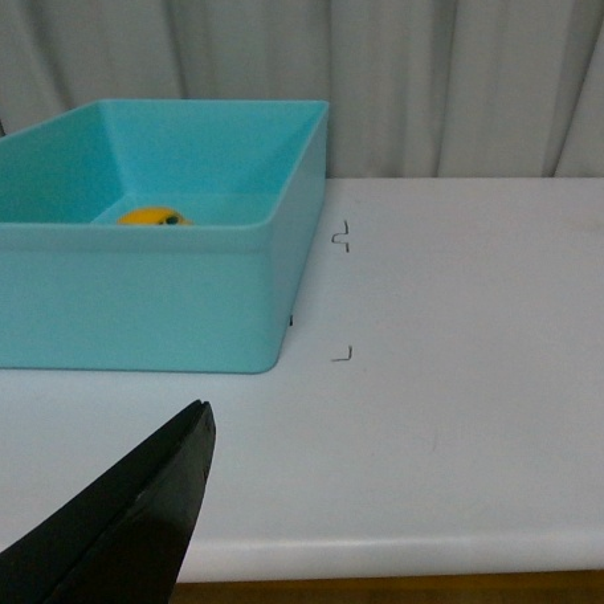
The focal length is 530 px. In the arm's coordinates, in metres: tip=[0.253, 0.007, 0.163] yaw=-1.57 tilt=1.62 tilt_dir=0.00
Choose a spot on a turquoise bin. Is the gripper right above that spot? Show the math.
Turquoise bin: at (57, 285)
Going straight down, the gripper lands: below the image
Offset right in the image ~ -0.190 m
Offset up in the image ~ 0.197 m
Image right, in the arm's axes = (cos(yaw), sin(yaw)) = (cos(-1.57), sin(-1.57)) = (0.001, -1.000)
Image up, in the arm's axes = (-sin(yaw), cos(yaw)) = (1.000, 0.001)
Move = offset right * image right + offset up * image up = -0.190 * (0.001, -1.000) + 0.197 * (1.000, 0.001) = (0.197, 0.190) m
Goal = tip + move = (0.253, 0.007) + (0.197, 0.190) = (0.450, 0.197) m
Distance to move = sqrt(0.197**2 + 0.190**2) = 0.274 m
Lined up (within 0.02 m)? 0.274 >= 0.02, so no
